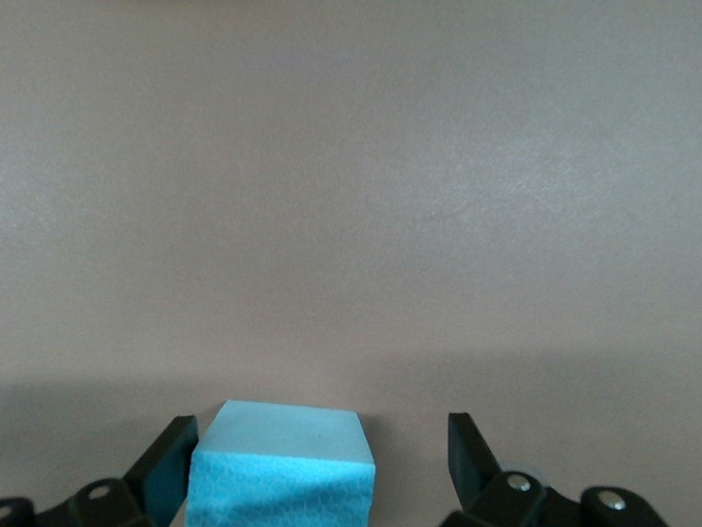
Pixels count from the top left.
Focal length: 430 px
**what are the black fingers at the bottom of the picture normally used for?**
they're used to grip objects and pick them up.

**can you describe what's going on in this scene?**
a light blue block sits between two black gripper fingers at the bottom of the view, closer to the left one. the rest of the picture is a plain greyish-beige surface with soft light reflections and some shadow near the bottom.

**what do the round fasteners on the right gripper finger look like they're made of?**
shiny metal

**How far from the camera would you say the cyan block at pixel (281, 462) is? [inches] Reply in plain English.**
Estimated at 5 inches.

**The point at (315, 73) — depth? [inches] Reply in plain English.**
Roughly 8 inches.

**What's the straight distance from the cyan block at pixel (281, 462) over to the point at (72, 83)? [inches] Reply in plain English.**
Estimated: 7 inches.

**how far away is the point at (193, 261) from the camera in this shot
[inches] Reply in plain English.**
The point at (193, 261) sits about 8 inches away.

